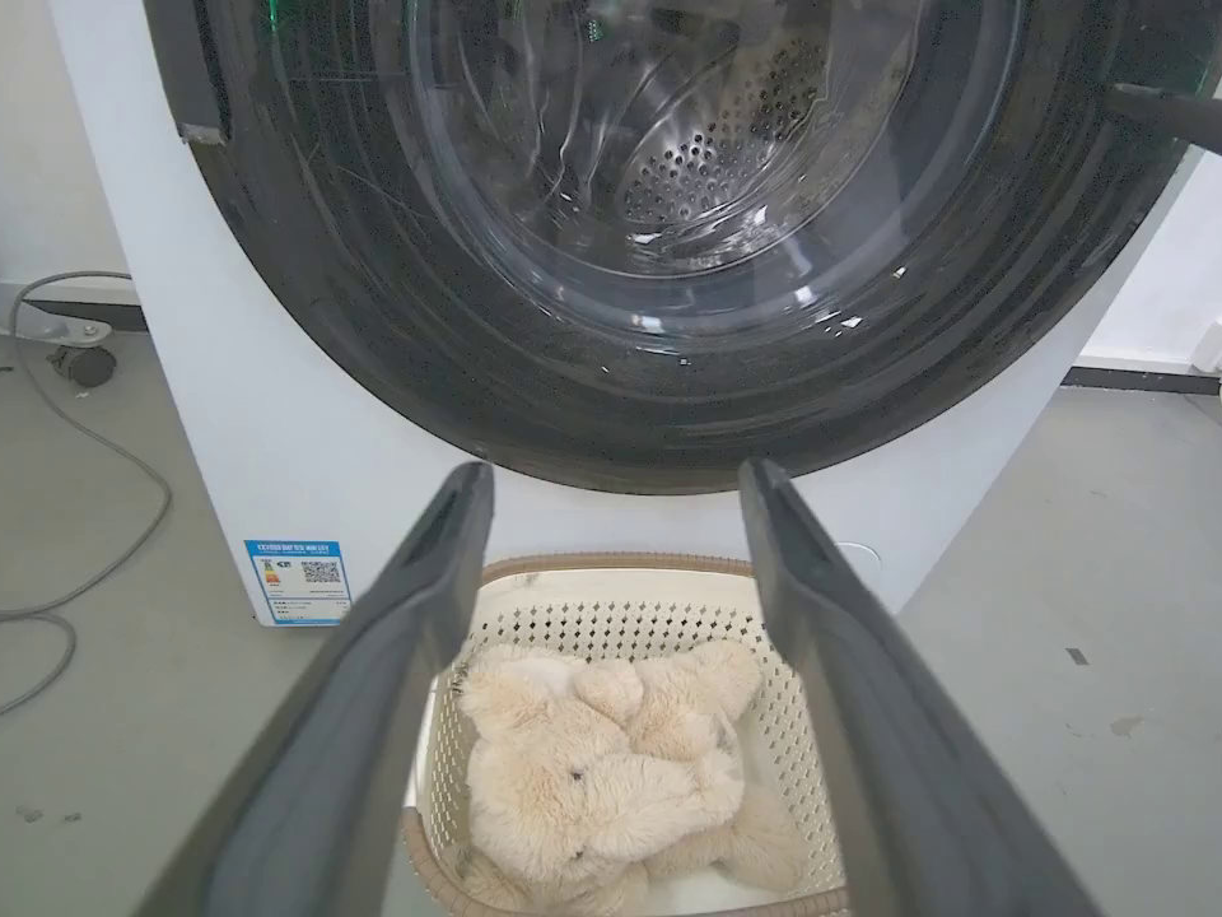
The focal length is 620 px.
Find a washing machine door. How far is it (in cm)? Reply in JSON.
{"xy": [610, 406], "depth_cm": 39.7}
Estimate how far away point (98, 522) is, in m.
0.646
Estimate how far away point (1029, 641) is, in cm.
69.3
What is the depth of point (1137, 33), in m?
0.287
